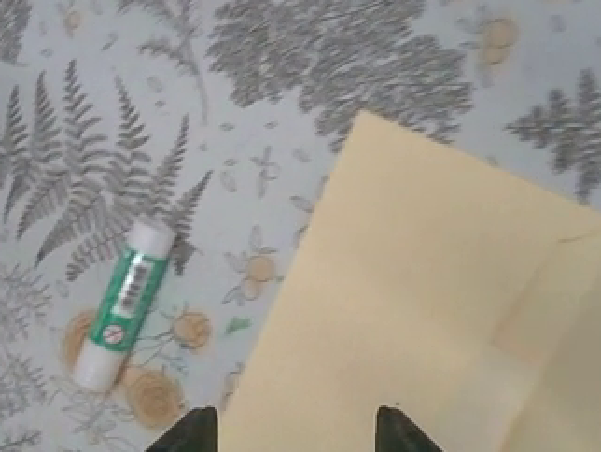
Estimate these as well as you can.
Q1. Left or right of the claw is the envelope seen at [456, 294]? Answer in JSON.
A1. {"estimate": "right"}

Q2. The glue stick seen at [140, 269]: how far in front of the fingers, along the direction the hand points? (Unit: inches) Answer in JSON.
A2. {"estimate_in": 5.8}

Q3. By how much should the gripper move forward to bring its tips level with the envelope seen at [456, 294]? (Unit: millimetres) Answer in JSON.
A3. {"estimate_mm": 112}

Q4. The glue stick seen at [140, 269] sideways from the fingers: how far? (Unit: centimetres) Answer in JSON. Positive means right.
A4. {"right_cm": -7.0}

